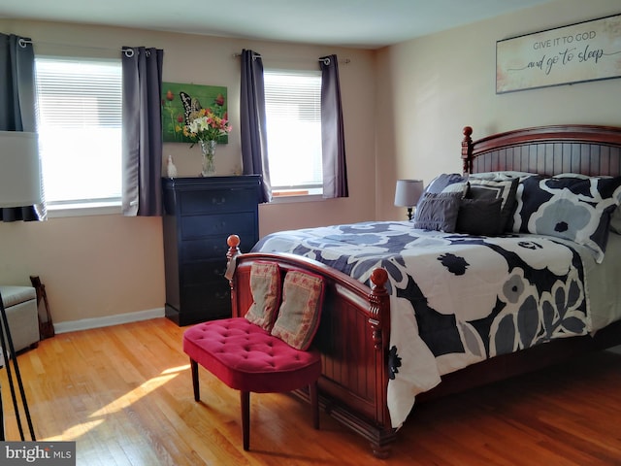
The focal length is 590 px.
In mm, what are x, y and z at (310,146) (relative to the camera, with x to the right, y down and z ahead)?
(5, -840, 5723)

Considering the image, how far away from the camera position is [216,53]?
16.8ft

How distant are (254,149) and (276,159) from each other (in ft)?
1.22

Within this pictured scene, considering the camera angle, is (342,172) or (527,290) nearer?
(527,290)

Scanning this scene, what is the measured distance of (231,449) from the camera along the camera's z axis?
8.80ft

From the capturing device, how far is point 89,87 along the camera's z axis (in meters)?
4.66

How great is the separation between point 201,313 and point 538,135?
290 centimetres

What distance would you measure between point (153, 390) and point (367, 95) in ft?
12.1

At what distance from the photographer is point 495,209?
11.9 feet

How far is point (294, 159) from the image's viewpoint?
18.6 ft

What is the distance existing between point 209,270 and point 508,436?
2755 millimetres

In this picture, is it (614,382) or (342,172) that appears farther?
(342,172)

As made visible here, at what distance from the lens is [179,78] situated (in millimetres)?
4977

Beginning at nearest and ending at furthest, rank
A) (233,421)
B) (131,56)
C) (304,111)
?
(233,421), (131,56), (304,111)

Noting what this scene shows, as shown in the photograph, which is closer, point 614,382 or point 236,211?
point 614,382

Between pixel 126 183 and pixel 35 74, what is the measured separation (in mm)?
1033

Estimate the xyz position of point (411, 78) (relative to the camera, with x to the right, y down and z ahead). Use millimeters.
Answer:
(936, -1429, 5465)

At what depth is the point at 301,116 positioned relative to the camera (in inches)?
222

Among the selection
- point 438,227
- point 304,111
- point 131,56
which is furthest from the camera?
point 304,111

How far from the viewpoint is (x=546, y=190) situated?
3648 mm

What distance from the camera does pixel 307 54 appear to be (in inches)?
219

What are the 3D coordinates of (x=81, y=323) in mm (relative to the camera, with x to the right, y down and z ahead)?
(-1822, 723, 4719)

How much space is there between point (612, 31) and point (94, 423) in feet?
12.6
